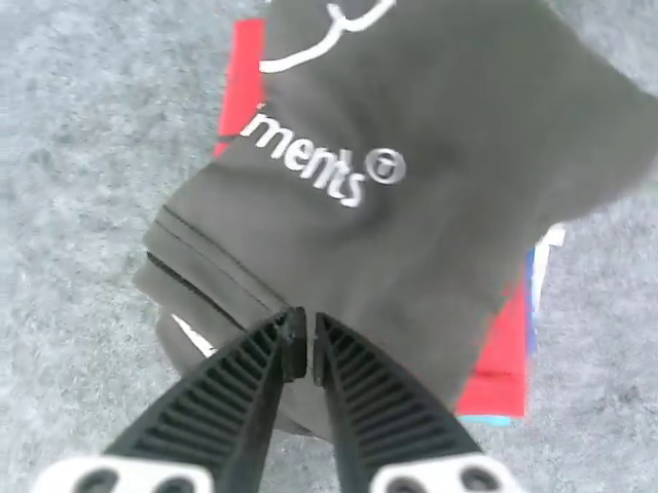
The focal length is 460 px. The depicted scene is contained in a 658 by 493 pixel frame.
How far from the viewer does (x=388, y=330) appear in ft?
0.575

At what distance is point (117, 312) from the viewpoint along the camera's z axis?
25.9 cm

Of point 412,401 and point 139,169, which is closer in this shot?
point 412,401

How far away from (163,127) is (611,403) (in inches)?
12.12

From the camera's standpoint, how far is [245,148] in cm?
19.2

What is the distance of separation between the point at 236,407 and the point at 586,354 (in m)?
0.256

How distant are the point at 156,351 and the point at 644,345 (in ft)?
0.951

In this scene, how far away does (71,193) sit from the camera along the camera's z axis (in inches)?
9.78

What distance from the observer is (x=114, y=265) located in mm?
255

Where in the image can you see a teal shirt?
(490, 419)

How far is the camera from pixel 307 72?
18.6 cm

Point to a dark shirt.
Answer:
(441, 205)

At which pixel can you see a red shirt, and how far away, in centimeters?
(503,359), 19.5 centimeters

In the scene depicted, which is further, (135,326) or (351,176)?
(135,326)

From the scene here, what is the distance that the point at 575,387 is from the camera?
11.17 inches

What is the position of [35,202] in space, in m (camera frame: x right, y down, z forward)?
(-0.162, -0.024, 0.248)

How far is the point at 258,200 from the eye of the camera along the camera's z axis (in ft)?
0.613

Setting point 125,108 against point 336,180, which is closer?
point 336,180

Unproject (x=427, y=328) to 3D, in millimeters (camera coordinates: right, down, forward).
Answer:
(33, 31, 175)

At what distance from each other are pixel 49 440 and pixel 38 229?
12.2cm
